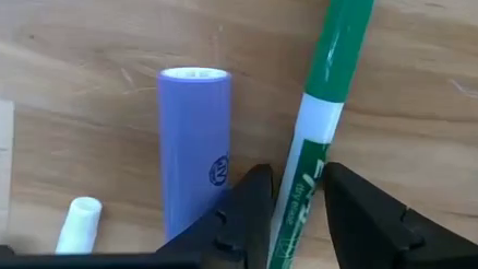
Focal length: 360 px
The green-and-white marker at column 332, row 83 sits 1.4 inches from the gripper's fingertips.
